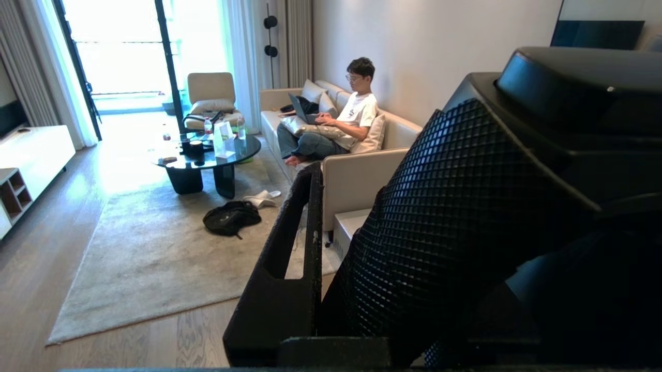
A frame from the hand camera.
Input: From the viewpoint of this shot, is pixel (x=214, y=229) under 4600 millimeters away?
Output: Yes.
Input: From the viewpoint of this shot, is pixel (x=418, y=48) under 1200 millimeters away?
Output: No.
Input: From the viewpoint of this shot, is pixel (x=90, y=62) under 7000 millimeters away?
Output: Yes.
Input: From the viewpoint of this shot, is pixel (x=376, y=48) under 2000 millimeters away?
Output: No.
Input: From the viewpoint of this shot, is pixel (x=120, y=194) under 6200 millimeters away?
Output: Yes.
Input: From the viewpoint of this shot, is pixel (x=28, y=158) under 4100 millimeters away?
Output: Yes.
